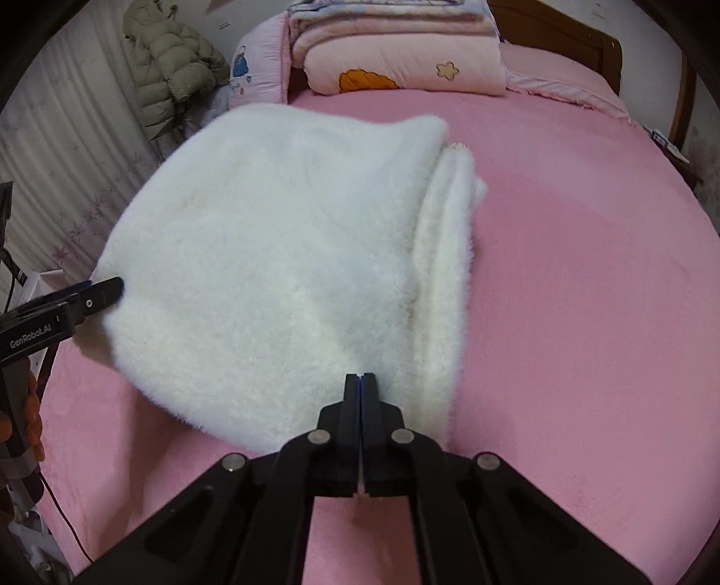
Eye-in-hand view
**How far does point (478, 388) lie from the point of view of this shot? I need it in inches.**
8.5 in.

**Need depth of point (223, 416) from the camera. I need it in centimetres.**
11.7 cm.

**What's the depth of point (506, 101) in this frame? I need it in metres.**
0.541 m.

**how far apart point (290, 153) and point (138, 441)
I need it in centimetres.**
35.9 cm.

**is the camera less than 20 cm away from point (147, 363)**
Yep.

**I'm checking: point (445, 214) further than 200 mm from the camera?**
Nope.

